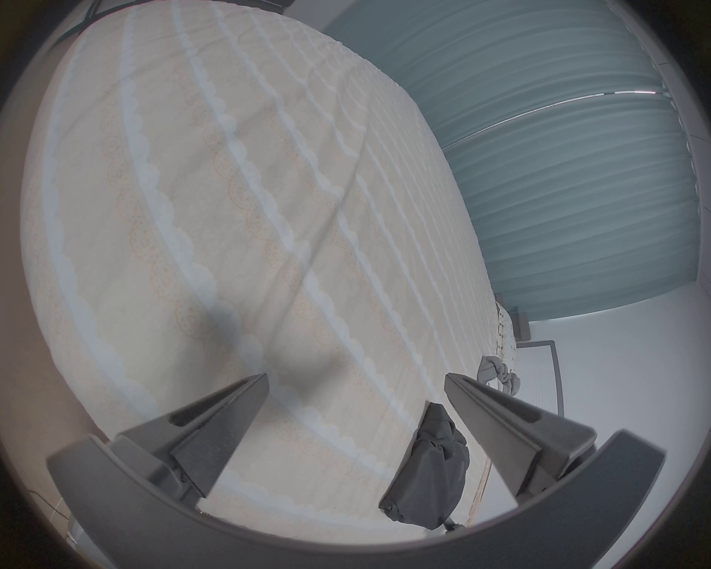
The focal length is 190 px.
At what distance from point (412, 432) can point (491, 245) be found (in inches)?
63.03

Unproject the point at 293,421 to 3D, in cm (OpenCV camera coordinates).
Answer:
(-4.8, 10.6, 12.6)

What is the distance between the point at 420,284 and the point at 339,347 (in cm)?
19.8

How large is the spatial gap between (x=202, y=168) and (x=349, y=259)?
0.155m

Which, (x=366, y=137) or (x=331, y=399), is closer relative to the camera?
(x=331, y=399)

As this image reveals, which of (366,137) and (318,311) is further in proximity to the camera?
(366,137)

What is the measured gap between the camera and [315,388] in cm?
14.6

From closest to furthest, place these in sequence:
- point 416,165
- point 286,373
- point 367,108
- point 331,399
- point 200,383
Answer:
point 200,383 < point 286,373 < point 331,399 < point 367,108 < point 416,165

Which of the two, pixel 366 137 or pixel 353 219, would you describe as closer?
pixel 353 219

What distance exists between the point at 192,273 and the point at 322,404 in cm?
14.1

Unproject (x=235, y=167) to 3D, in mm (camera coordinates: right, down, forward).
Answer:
(-96, -93, 124)

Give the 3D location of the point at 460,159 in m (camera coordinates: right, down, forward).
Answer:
(0.772, -0.915, 1.144)

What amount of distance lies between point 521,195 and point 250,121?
1649 millimetres

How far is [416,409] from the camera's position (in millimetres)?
251

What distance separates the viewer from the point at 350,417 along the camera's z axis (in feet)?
0.544

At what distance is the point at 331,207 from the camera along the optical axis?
191 millimetres

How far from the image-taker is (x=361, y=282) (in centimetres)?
21.0

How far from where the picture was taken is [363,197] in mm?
237

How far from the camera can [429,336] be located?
0.310 metres

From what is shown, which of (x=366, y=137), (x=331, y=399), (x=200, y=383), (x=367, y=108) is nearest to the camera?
(x=200, y=383)

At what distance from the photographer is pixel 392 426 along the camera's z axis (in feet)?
0.683

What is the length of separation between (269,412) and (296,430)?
0.030 metres

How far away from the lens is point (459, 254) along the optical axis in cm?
57.6
